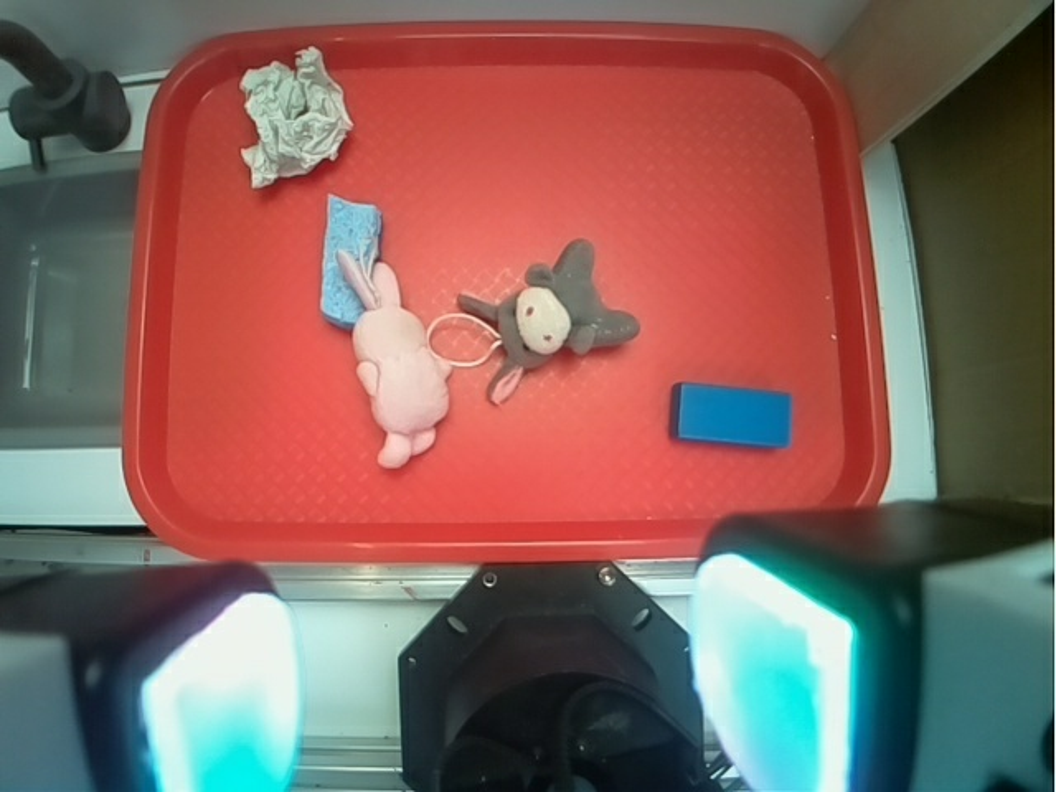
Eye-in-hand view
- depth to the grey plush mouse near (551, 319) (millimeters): 269
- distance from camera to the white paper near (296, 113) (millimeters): 297
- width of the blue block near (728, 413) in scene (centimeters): 3
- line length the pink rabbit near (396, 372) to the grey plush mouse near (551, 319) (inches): 3
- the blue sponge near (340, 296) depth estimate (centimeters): 29
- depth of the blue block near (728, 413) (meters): 0.29
